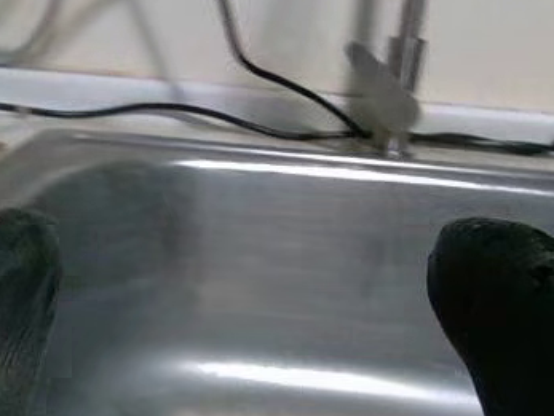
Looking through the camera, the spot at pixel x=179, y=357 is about 48 cm away.
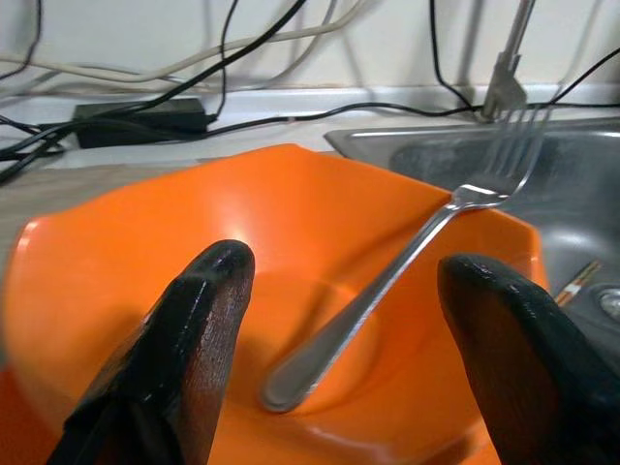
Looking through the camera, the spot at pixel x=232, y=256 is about 9 cm away.
